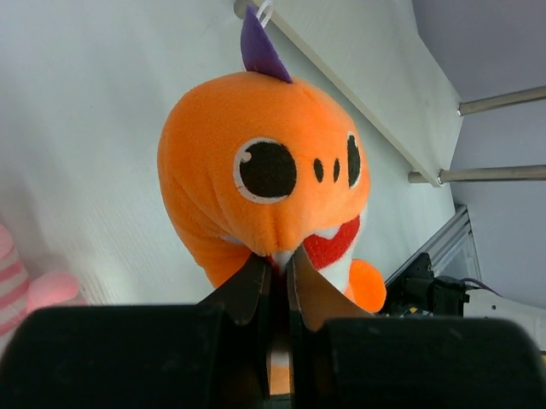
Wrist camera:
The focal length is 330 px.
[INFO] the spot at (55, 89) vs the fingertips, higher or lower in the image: higher
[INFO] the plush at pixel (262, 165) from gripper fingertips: 5.0 centimetres
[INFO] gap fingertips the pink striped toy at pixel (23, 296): 25.0 centimetres
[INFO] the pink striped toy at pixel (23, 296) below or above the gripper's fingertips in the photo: below
